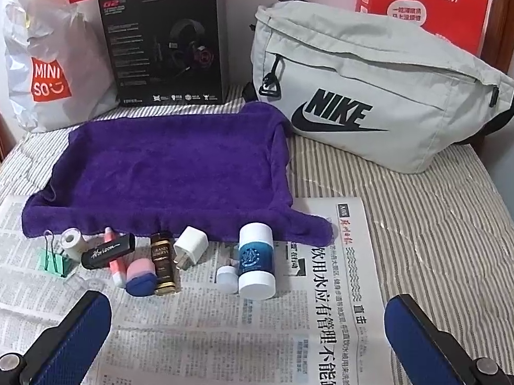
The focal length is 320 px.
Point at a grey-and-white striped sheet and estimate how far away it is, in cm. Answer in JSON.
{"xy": [446, 242], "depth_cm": 35.3}
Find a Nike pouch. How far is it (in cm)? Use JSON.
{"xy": [371, 86], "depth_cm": 39.4}
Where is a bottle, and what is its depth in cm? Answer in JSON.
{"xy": [258, 284], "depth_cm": 29.5}
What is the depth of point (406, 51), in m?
0.36
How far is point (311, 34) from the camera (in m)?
0.41
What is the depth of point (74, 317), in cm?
8.6
